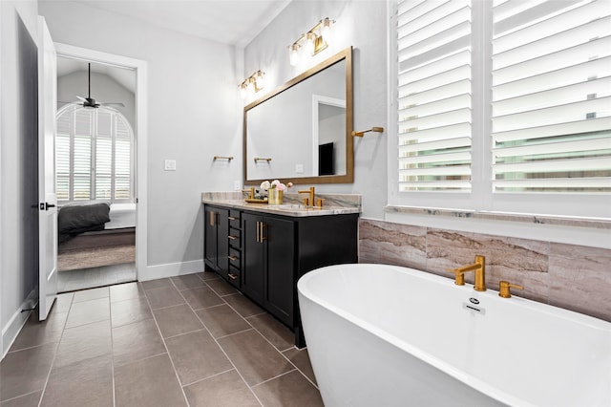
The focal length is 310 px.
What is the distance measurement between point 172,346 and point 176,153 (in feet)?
7.22

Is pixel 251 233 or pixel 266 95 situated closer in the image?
pixel 251 233

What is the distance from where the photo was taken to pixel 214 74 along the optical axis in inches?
145

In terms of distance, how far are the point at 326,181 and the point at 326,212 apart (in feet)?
1.76

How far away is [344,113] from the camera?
7.60ft

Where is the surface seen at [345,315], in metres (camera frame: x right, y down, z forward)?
(0.14, 0.40, 1.10)

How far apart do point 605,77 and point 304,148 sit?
6.51 ft

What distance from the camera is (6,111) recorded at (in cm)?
190

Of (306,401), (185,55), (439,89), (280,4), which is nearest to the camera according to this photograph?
(306,401)

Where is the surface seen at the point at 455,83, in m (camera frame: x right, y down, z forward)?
(0.79, -0.63, 1.63)

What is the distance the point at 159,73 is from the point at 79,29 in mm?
752

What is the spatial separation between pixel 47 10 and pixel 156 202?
1985 mm

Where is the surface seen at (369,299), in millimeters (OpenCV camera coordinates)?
(375, 558, 1804)

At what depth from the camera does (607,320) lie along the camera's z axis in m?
1.16

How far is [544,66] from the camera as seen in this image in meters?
1.31

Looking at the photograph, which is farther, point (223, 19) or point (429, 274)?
point (223, 19)

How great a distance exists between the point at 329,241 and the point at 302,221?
275mm

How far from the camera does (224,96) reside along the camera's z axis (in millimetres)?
3760

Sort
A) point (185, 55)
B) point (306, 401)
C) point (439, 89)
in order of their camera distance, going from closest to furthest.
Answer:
point (306, 401)
point (439, 89)
point (185, 55)

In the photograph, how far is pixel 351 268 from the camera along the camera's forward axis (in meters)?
1.83

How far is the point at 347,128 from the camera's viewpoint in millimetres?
2277

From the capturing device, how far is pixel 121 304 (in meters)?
2.63

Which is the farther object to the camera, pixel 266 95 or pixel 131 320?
pixel 266 95
